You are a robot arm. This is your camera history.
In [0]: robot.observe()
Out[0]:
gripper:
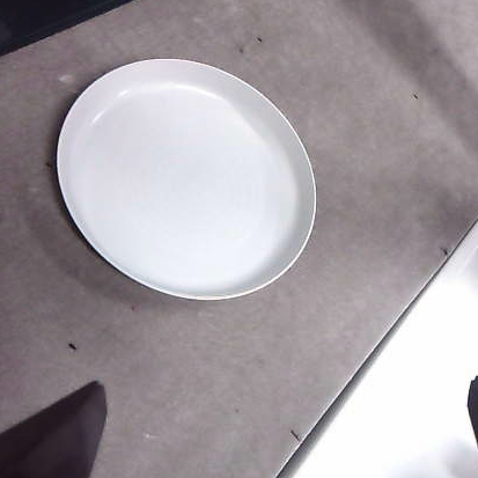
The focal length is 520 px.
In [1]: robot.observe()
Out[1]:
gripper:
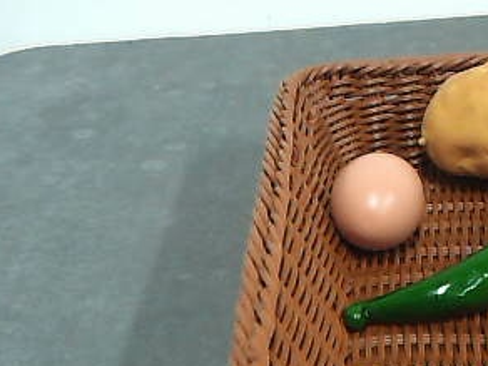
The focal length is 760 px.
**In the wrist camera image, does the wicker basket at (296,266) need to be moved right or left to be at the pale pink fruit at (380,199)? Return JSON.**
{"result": "right"}

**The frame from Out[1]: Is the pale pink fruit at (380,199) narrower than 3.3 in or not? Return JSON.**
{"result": true}

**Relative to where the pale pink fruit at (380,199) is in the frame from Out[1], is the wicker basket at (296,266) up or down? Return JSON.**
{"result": "down"}

